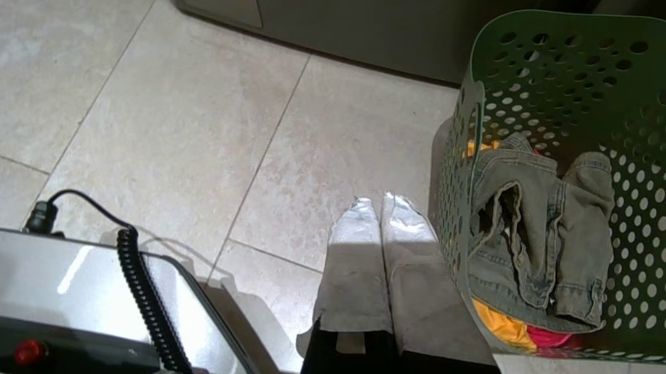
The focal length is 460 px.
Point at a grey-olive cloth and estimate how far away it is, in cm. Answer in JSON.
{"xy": [540, 256], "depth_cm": 63.8}
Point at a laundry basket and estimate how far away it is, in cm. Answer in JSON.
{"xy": [599, 82], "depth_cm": 61.1}
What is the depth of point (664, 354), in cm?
48.1
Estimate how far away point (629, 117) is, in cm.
62.3
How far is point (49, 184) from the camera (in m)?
0.80
